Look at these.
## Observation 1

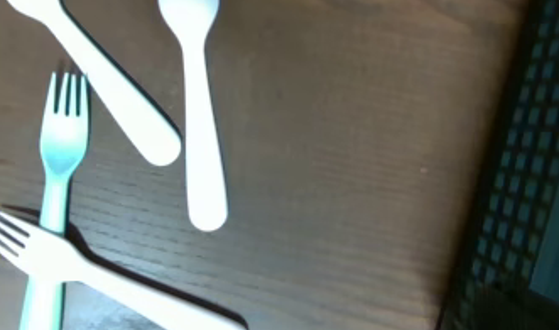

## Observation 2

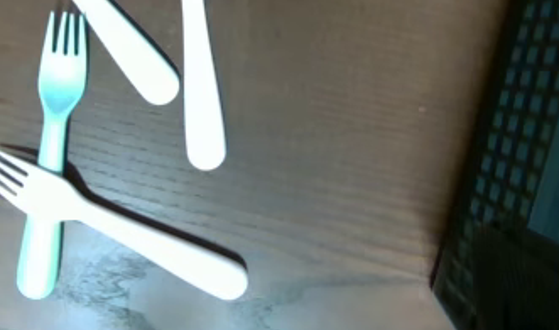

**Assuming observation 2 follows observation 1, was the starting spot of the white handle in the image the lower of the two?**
yes

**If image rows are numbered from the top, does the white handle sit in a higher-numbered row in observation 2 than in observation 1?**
no

